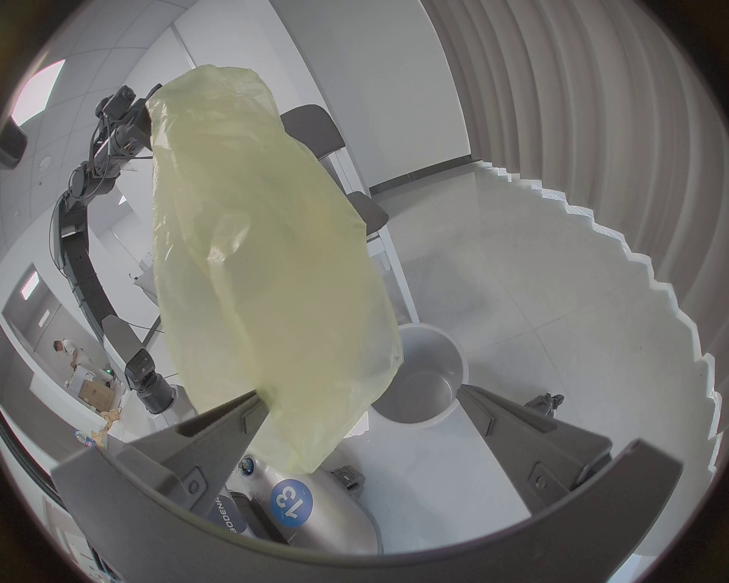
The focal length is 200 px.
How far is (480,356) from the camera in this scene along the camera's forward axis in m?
0.55

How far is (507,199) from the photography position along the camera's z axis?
1027 mm

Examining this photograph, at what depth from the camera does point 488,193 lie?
1157 mm

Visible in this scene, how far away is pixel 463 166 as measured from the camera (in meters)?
1.68

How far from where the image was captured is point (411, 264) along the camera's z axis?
0.97 metres

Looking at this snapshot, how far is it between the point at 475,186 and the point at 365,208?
4.260ft

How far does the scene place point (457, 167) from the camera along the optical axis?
1.69m

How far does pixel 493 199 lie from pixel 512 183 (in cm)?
32.4

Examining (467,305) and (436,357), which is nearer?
(436,357)

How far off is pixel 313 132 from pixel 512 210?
1.13 metres

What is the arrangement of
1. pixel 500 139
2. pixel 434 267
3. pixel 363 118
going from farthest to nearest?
1. pixel 363 118
2. pixel 500 139
3. pixel 434 267

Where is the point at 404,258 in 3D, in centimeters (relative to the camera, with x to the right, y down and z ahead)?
(21.3, -17.7, 101.6)

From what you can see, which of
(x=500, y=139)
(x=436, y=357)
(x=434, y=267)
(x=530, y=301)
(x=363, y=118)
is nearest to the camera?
(x=436, y=357)

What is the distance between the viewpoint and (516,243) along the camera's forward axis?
776 millimetres

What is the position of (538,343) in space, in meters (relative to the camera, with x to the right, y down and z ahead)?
(0.546, 0.159, 0.480)

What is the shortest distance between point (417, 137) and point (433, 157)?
246mm

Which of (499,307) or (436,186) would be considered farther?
(436,186)

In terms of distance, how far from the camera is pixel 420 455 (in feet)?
1.40

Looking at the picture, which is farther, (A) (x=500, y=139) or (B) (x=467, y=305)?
(A) (x=500, y=139)

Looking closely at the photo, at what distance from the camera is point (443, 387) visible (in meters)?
0.53

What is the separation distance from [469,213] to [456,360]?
1.04 m

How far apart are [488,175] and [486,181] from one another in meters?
0.14

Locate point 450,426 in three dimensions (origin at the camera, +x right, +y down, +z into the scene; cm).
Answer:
(23.8, 36.8, 45.0)
